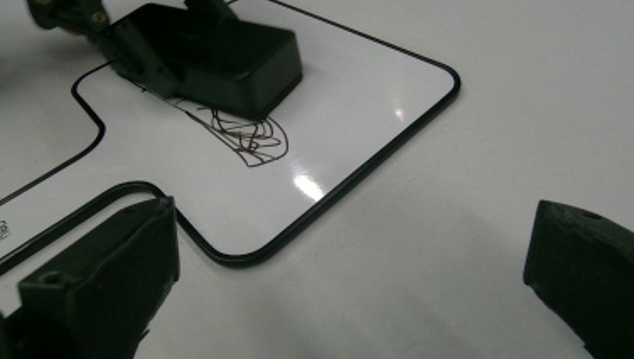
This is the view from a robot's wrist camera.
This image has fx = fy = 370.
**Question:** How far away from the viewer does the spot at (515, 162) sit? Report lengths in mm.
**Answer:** ~163 millimetres

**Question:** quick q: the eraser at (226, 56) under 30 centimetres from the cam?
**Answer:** yes

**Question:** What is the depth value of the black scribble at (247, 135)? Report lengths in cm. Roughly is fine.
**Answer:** ~19 centimetres

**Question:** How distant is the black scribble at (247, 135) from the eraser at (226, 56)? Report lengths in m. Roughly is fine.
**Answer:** ~0.04 metres

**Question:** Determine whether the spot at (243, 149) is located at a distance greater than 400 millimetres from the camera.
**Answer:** no

